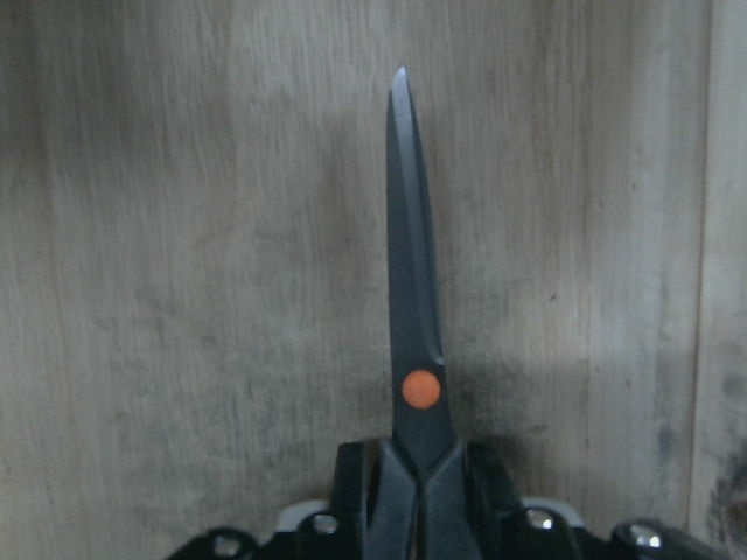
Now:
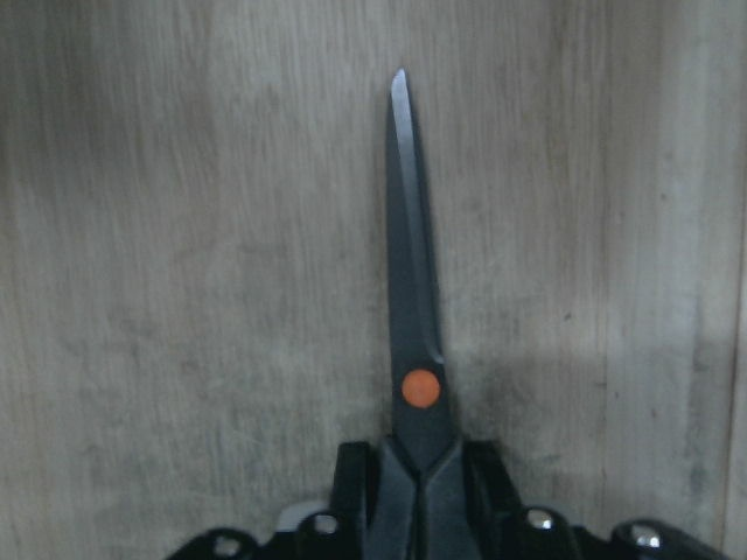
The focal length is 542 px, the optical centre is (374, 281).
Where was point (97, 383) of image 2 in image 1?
[125, 356]
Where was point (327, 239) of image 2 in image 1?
[333, 226]
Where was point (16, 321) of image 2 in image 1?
[54, 299]
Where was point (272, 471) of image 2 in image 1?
[283, 438]
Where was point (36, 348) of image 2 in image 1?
[71, 324]
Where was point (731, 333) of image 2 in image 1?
[693, 306]
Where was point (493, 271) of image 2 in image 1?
[484, 255]
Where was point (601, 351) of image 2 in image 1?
[584, 329]
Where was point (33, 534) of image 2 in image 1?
[65, 495]
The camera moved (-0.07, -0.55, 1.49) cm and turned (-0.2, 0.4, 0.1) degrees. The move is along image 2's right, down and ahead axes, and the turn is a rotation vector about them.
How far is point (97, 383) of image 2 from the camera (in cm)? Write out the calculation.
Match in image 1: (125, 356)
Lens distortion: small
Without the rotation = (125, 356) rotated by (0.2, -0.4, -0.1) degrees = (121, 355)
Disparity in y = 355 - 383 = -28 px
Pixels from centre = 355 - 281 = 74 px
Depth = (focal length × move down - pixels from centre × move ahead) / disparity = (542 × (-0.55) - 74 × 1.49) / (-28) = (-298.1 - 110.26) / (-28) = -408.36 / (-28) = 14.6 cm
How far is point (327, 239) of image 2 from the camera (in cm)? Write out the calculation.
Match in image 1: (333, 226)
Lens distortion: small
Without the rotation = (333, 226) rotated by (0.2, -0.4, -0.1) degrees = (329, 224)
Disparity in y = 224 - 239 = -15 px
Pixels from centre = 224 - 281 = -57 px
Depth = (focal length × move down - pixels from centre × move ahead) / disparity = (542 × (-0.55) - (-57) × 1.49) / (-15) = (-298.1 - (-84.93)) / (-15) = -213.17 / (-15) = 14.2 cm
